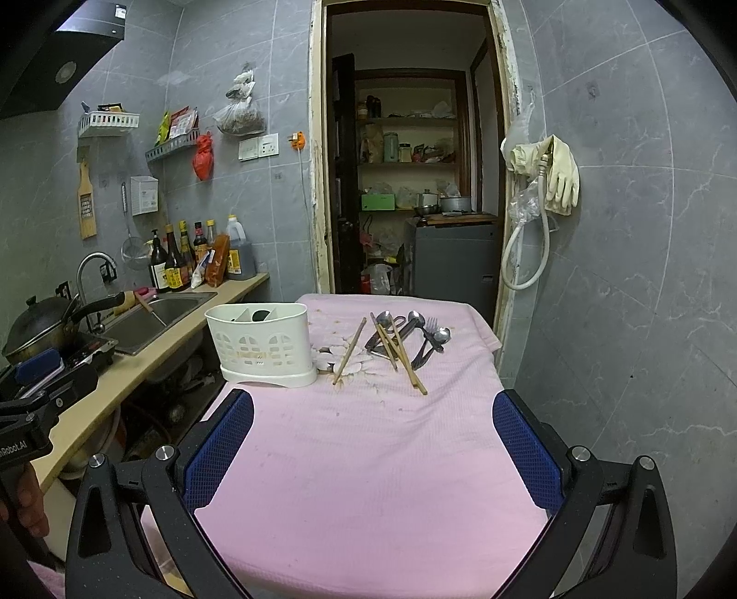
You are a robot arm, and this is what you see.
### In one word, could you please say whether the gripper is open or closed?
Open

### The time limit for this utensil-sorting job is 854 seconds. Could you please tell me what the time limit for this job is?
854 seconds

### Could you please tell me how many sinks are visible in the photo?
One sink

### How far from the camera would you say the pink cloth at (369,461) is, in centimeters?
32.1 centimetres

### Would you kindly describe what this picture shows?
A gripper reaches over a pink-covered table holding chopsticks, spoons and a white utensil holder in a grey-tiled kitchen, with an open doorway leading to shelves behind.

